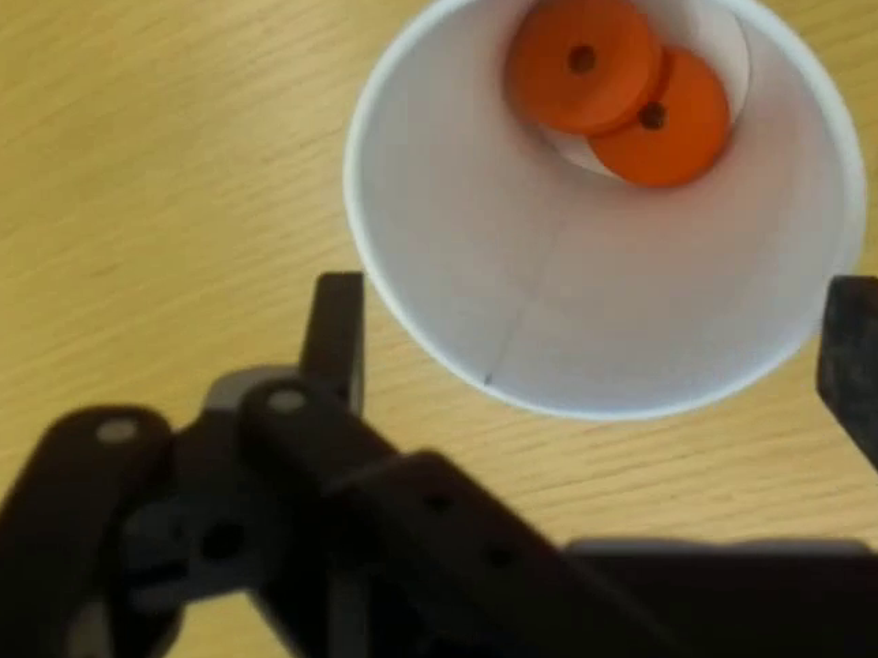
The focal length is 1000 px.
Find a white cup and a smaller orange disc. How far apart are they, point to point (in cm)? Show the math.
White cup: at (610, 297), depth ≈ 22.3 cm
Smaller orange disc: at (659, 154), depth ≈ 25.9 cm
Offset in the image plane ≈ 3.9 cm
Depth offset = 25.9 − 22.3 = 3.6 cm
Distance = √(offset in the image plane² + depth offset²) = √(3.9² + 3.6²) = 5.3 cm
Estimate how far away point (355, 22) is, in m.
0.293
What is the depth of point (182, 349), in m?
0.352
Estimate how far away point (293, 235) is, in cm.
32.3
